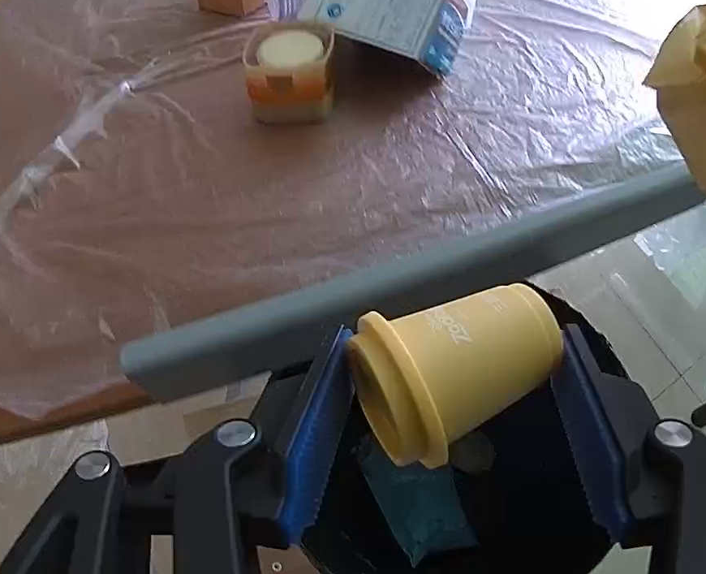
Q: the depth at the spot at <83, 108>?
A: 24.8 cm
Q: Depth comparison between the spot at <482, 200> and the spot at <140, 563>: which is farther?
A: The spot at <482, 200>
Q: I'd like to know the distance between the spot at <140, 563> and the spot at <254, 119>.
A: 21.0 cm
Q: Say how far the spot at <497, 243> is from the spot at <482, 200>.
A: 3.8 cm
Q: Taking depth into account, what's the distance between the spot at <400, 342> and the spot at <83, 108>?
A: 25.2 cm
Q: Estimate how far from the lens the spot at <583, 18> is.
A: 29.1 cm
